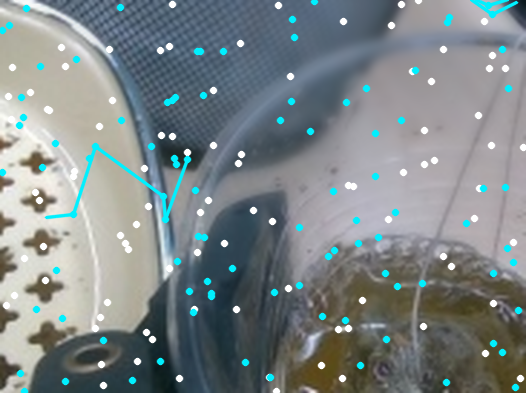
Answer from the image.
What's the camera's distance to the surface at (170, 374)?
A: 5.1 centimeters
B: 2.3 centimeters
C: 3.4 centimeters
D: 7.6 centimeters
D
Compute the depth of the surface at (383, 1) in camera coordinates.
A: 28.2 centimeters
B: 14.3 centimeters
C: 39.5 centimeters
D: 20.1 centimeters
A
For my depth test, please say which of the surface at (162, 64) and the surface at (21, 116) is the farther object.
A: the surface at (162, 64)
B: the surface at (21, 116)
A
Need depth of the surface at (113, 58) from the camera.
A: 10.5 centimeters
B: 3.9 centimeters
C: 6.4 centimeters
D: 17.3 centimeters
D
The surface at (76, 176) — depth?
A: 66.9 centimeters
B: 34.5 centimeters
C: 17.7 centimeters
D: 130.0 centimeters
C
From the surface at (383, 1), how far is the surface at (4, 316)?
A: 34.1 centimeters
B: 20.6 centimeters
B
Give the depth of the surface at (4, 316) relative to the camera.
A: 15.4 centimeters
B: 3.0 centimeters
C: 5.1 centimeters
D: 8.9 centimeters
A
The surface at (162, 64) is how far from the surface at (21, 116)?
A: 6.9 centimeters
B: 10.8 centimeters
B
